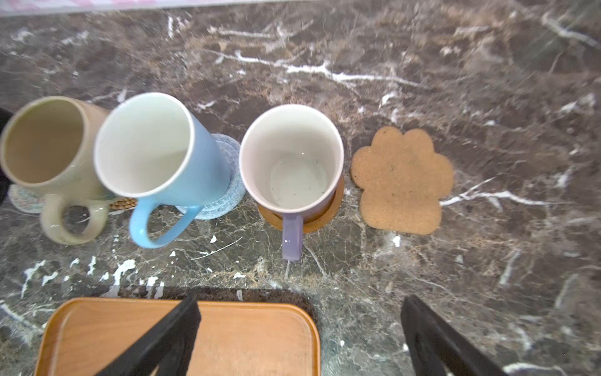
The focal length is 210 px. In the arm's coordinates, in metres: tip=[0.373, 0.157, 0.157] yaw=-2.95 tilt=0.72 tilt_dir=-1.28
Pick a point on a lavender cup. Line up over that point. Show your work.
Lavender cup: pixel (293, 163)
Going straight down, the gripper lands at: (308, 269)
Gap right in the image ≈ -0.018 m
Gap up in the image ≈ 0.119 m
Image right, in the arm's axes = (cos(yaw), sin(yaw)) = (cos(-2.95), sin(-2.95)) = (-0.982, -0.190)
Image up, in the arm's axes = (-sin(yaw), cos(yaw)) = (0.190, -0.982)
Move = gap right × image right + gap up × image up = -0.018 × (-0.982, -0.190) + 0.119 × (0.190, -0.982) = (0.040, -0.113) m
New position = tip + move = (0.373, 0.157) + (0.040, -0.113) = (0.413, 0.044) m
Distance to move = √(0.040² + (-0.113)²) = 0.120 m
Lined up before the move (within 0.02 m)? 0.120 ≥ 0.02, so no
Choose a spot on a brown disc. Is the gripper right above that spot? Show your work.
Brown disc: pixel (325, 218)
Going straight down, the gripper lands at: (308, 269)
Gap right in the image ≈ 0.019 m
Gap up in the image ≈ 0.053 m
Image right, in the arm's axes = (cos(yaw), sin(yaw)) = (cos(-2.95), sin(-2.95)) = (-0.982, -0.190)
Image up, in the arm's axes = (-sin(yaw), cos(yaw)) = (0.190, -0.982)
Move = gap right × image right + gap up × image up = 0.019 × (-0.982, -0.190) + 0.053 × (0.190, -0.982) = (-0.009, -0.056) m
New position = tip + move = (0.373, 0.157) + (-0.009, -0.056) = (0.364, 0.101) m
Distance to move = √((-0.009)² + (-0.056)²) = 0.057 m
Lined up (within 0.02 m)? 0.057 ≥ 0.02, so no
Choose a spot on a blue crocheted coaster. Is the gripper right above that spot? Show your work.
Blue crocheted coaster: pixel (231, 195)
Going straight down, the gripper lands at: (308, 269)
Gap right in the image ≈ -0.095 m
Gap up in the image ≈ 0.083 m
Image right, in the arm's axes = (cos(yaw), sin(yaw)) = (cos(-2.95), sin(-2.95)) = (-0.982, -0.190)
Image up, in the arm's axes = (-sin(yaw), cos(yaw)) = (0.190, -0.982)
Move = gap right × image right + gap up × image up = -0.095 × (-0.982, -0.190) + 0.083 × (0.190, -0.982) = (0.109, -0.063) m
New position = tip + move = (0.373, 0.157) + (0.109, -0.063) = (0.482, 0.094) m
Distance to move = √(0.109² + (-0.063)²) = 0.126 m
Lined up (within 0.02 m)? 0.126 ≥ 0.02, so no
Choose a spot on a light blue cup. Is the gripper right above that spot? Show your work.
Light blue cup: pixel (152, 149)
Going straight down, the gripper lands at: (308, 269)
Gap right in the image ≈ -0.155 m
Gap up in the image ≈ 0.116 m
Image right, in the arm's axes = (cos(yaw), sin(yaw)) = (cos(-2.95), sin(-2.95)) = (-0.982, -0.190)
Image up, in the arm's axes = (-sin(yaw), cos(yaw)) = (0.190, -0.982)
Move = gap right × image right + gap up × image up = -0.155 × (-0.982, -0.190) + 0.116 × (0.190, -0.982) = (0.174, -0.084) m
New position = tip + move = (0.373, 0.157) + (0.174, -0.084) = (0.547, 0.073) m
Distance to move = √(0.174² + (-0.084)²) = 0.193 m
Lined up (within 0.02 m)? 0.193 ≥ 0.02, so no
